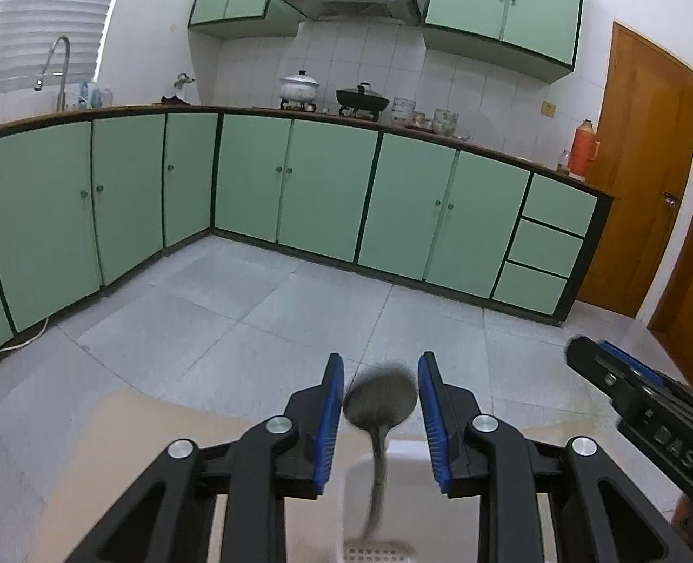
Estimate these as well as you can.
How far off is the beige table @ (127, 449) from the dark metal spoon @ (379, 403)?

25 cm

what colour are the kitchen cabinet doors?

They're light green.

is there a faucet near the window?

Yes, there's a curved metal faucet by the window on the left.

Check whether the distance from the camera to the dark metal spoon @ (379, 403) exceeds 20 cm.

No

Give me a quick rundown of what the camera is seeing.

It's a kitchen with a long run of base cabinets under a dark-edged counter, with pots and glass items on top and a tiled floor. In the foreground, black gripper jaws with blue pads are on either side of a dark spoon-like utensil above a white container. A wooden door is on the right.

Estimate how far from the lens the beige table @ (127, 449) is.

21 cm

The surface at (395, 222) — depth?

159 cm

